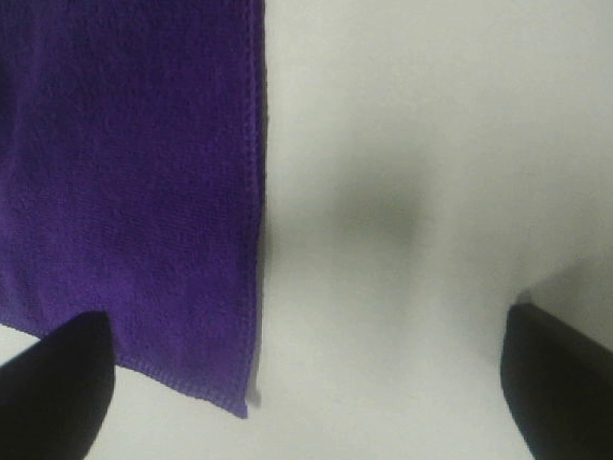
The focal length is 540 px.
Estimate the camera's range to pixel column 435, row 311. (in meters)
About 0.134 meters.
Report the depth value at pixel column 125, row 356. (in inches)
About 7.3 inches.
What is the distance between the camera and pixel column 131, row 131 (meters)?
About 0.154 meters.
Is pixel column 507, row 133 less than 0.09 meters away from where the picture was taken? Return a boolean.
False
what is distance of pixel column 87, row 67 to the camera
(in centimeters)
About 15.3 centimeters.
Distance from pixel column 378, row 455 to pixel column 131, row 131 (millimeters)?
About 116 millimeters.
